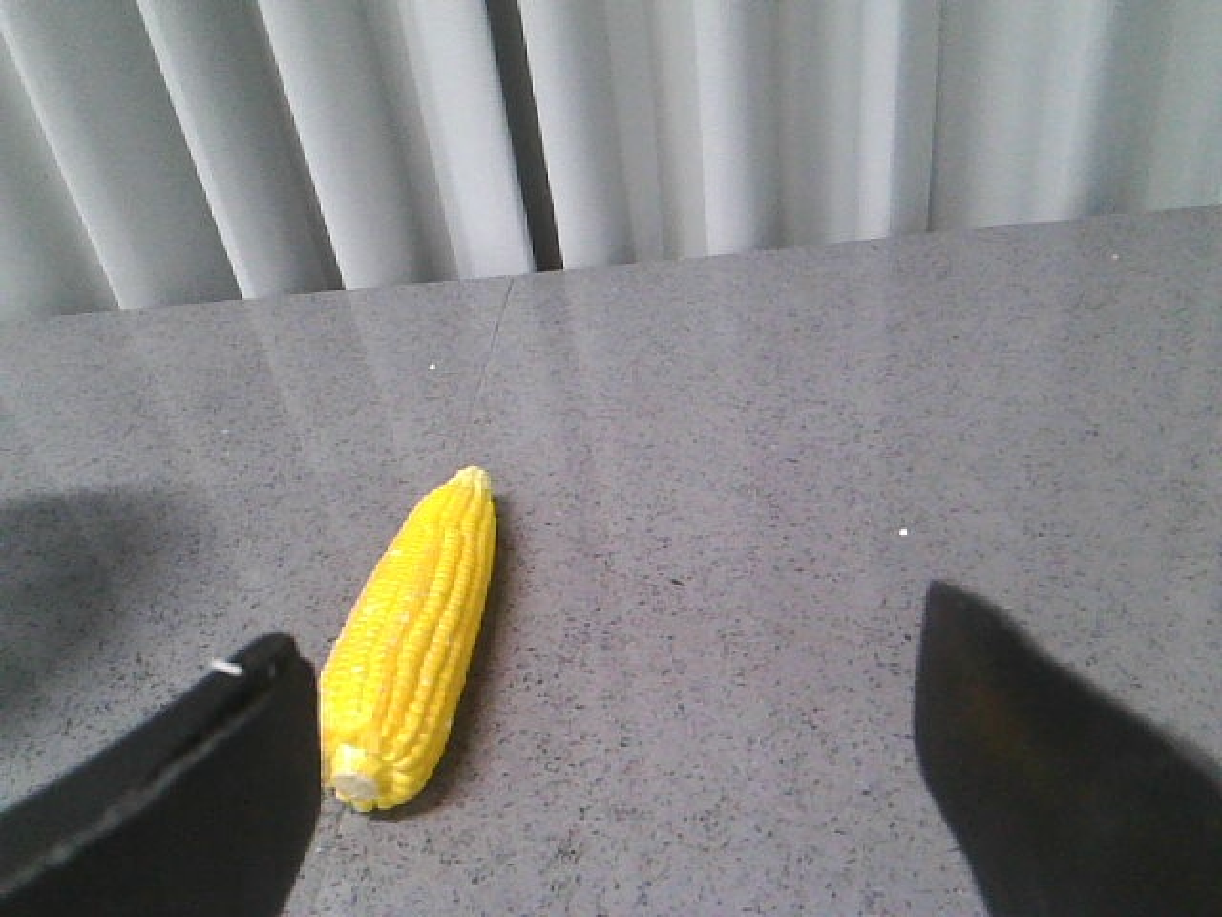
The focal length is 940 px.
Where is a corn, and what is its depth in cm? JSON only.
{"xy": [411, 640], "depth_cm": 34.8}
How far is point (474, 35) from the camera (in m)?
0.659
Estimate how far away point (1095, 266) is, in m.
0.623
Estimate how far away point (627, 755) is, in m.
0.350
